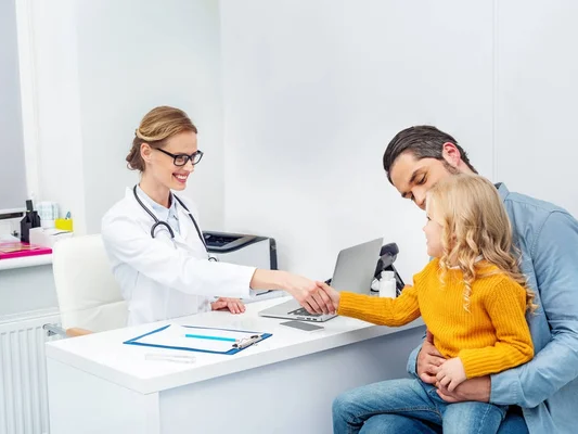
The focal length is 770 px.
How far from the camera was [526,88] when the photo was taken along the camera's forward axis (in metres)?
2.24

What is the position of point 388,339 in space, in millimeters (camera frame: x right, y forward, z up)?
(285, 2201, -349)

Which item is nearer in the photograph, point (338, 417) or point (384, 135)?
point (338, 417)

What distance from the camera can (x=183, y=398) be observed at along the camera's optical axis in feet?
5.57

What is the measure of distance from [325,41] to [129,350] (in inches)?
59.6

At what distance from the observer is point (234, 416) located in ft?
5.92

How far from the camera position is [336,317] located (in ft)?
7.17

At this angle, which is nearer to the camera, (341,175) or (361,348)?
(361,348)

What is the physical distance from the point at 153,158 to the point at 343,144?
0.80m

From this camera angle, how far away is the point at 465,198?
1.71 m

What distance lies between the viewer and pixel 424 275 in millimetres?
1907

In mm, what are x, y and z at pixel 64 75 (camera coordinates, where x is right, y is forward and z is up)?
(-1021, 3481, 644)

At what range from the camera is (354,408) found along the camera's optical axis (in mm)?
1898

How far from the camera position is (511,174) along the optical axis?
2.31 meters

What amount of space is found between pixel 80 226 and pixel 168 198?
118 centimetres

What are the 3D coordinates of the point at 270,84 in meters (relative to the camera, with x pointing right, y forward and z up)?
(-0.08, 3.13, 0.54)

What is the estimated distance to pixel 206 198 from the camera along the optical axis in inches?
149

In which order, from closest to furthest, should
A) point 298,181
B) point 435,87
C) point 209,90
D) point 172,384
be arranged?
point 172,384 < point 435,87 < point 298,181 < point 209,90

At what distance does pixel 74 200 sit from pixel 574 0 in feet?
7.55

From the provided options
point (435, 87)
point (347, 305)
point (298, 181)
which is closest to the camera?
point (347, 305)

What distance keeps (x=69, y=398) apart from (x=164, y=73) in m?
2.11

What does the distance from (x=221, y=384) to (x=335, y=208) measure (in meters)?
1.24

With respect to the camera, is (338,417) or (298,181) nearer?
(338,417)
